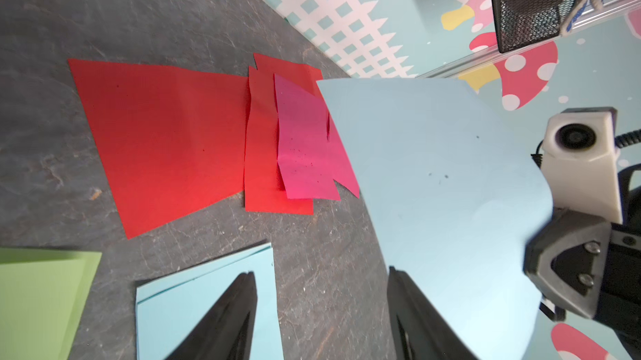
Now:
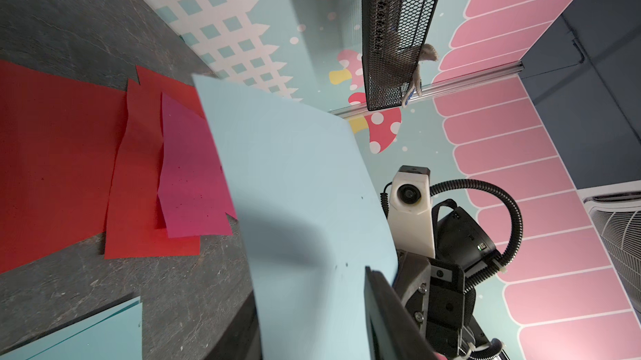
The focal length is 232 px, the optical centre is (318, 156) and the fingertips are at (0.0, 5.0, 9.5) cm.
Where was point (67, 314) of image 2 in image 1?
[227, 247]
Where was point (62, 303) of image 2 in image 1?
[223, 239]
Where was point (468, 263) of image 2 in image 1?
out of view
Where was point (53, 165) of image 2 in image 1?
[208, 140]
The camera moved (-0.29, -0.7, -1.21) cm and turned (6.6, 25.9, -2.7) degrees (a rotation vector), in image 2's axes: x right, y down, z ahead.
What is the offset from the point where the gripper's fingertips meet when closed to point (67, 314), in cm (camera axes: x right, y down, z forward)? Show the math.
Match in image 1: (227, 247)
Lens distortion: small, but non-square pixels can throw off triangulation
Depth ≈ 19.4 cm
Right of the camera ≈ -21.1 cm
Down from the camera ≈ 12.4 cm
From the fingertips = (right, down, depth) - fingertips = (-21.1, 12.4, 19.4) - (0.0, 5.0, 9.5) = (-21.1, 7.4, 9.9) cm
Is that point where the fingertips would close? no
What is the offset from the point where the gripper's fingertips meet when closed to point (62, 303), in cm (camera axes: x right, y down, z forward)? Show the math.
Match in image 1: (223, 239)
Lens distortion: small, but non-square pixels can throw off triangulation
Depth ≈ 19.2 cm
Right of the camera ≈ -21.3 cm
Down from the camera ≈ 11.5 cm
From the fingertips = (right, down, depth) - fingertips = (-21.3, 11.5, 19.2) - (0.0, 5.0, 9.5) = (-21.3, 6.5, 9.7) cm
Is that point where the fingertips would close? no
